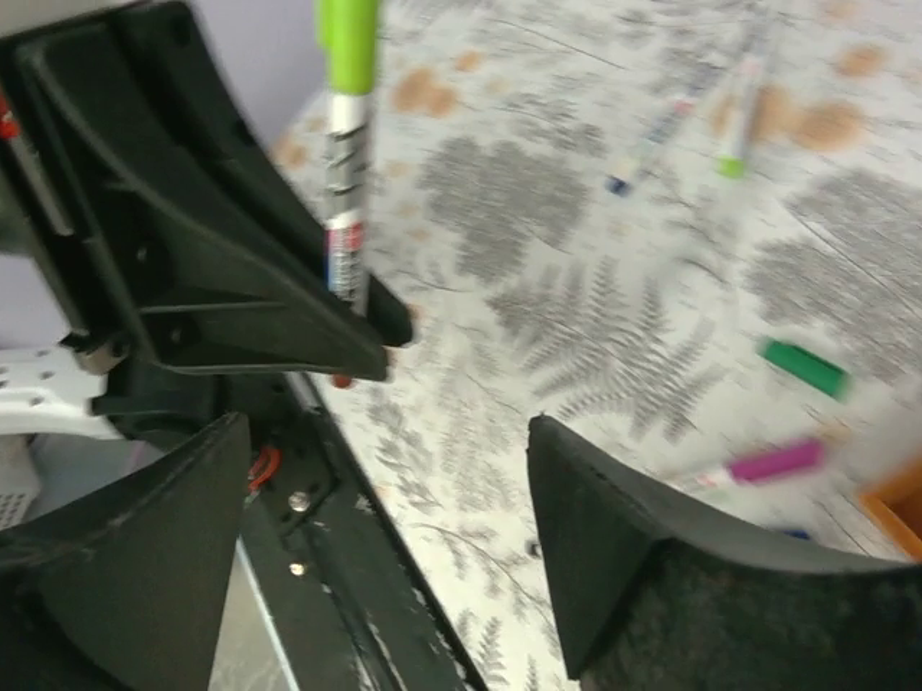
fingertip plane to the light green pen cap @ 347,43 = 5.2 centimetres
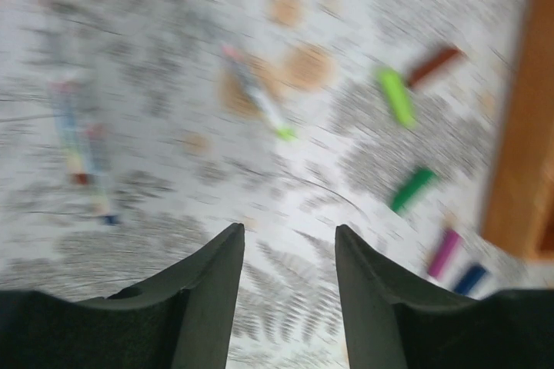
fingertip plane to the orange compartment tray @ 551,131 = 8.8 centimetres
